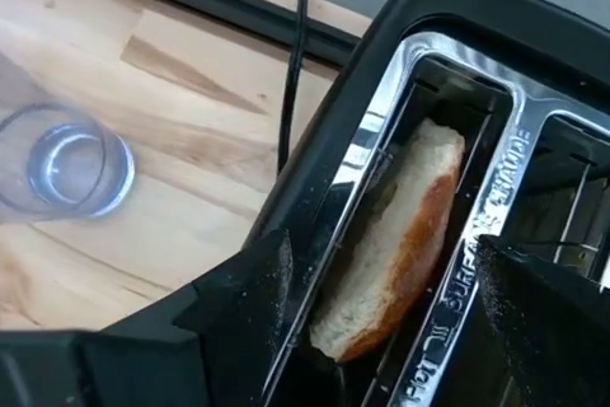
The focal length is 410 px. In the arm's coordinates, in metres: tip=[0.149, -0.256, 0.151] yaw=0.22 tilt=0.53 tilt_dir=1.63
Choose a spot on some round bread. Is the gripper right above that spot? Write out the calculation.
Round bread: at (394, 244)
Spot straight below the gripper: (375, 249)
Error right in the image ≈ 0.007 m
Error up in the image ≈ 0.002 m
Image right, in the arm's axes = (cos(yaw), sin(yaw)) = (cos(0.22), sin(0.22)) = (0.976, 0.218)
Image up, in the arm's axes = (-sin(yaw), cos(yaw)) = (-0.218, 0.976)
Move = error right · image right + error up · image up = 0.007 · (0.976, 0.218) + 0.002 · (-0.218, 0.976) = (0.006, 0.003) m
Goal = tip + move = (0.149, -0.256) + (0.006, 0.003) = (0.155, -0.253) m
Length of the move = √(0.006² + 0.003²) = 0.007 m
Lined up (within 0.02 m)? 0.007 < 0.02, so yes
